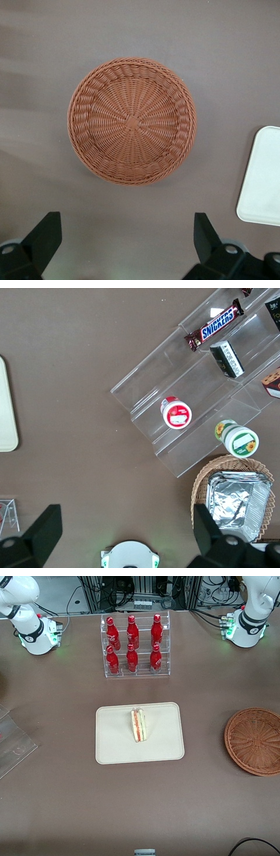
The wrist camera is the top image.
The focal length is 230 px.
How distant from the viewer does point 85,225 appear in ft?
2.060

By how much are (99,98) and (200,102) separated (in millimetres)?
246

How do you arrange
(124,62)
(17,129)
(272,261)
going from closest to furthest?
(272,261), (124,62), (17,129)

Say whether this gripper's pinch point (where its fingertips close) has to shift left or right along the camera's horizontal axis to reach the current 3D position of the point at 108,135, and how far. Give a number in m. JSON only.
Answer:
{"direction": "left", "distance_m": 0.071}

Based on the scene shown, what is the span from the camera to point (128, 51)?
53.9 centimetres

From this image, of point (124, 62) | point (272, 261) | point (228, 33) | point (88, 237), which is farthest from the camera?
point (88, 237)

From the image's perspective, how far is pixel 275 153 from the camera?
0.576 metres

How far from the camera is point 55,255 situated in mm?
648

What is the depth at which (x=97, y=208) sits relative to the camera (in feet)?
2.027

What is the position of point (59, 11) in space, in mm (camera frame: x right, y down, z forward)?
(-184, -296, 527)

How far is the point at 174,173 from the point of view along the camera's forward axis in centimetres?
59.4

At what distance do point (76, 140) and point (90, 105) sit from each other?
8.9 centimetres

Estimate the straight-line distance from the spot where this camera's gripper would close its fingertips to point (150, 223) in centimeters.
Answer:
49.5

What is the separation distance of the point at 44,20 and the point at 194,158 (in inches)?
19.36

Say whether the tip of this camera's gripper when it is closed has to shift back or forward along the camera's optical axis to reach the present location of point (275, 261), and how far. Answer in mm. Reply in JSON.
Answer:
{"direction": "back", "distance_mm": 71}

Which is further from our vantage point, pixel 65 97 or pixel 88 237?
pixel 88 237

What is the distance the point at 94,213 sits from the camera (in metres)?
0.621

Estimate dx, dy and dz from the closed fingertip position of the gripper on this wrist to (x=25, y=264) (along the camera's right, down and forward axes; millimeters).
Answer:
(-38, -5, -73)

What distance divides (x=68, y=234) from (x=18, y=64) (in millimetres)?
464

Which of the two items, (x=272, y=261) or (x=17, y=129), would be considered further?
(x=17, y=129)

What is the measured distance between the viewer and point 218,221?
618 mm

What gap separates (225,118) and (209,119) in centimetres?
4.1

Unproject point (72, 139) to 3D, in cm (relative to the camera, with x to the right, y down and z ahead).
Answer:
(-15.5, -0.1, 52.6)

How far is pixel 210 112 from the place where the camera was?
1.845 feet

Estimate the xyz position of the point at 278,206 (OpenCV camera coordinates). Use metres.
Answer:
(0.380, 0.183, 0.604)

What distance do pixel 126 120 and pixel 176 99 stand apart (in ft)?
0.426

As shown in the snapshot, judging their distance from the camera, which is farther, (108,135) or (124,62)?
(108,135)
